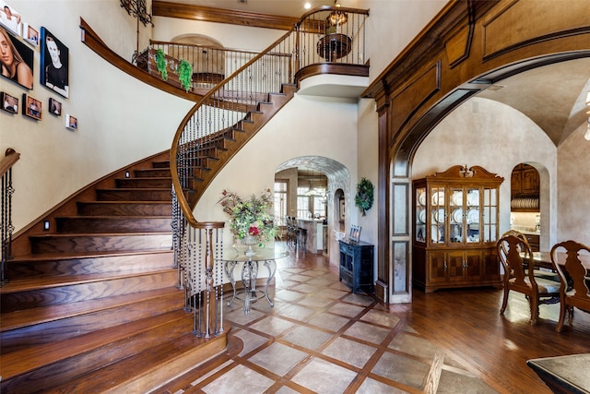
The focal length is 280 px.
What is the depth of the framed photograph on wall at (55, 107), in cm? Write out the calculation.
Edges: (55, 99), (55, 115)
Physical size ≈ 19.3 cm
Size in pixels = 115 − 99 = 16 px
Distance from the camera = focal length × physical size / size in pixels = 280 × 19.3 / 16 = 337.8 cm
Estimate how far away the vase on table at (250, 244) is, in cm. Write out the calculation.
Edges: (249, 234), (249, 257)
Physical size ≈ 33.0 cm
Size in pixels = 257 − 234 = 23 px
Distance from the camera = focal length × physical size / size in pixels = 280 × 33.0 / 23 = 401.7 cm
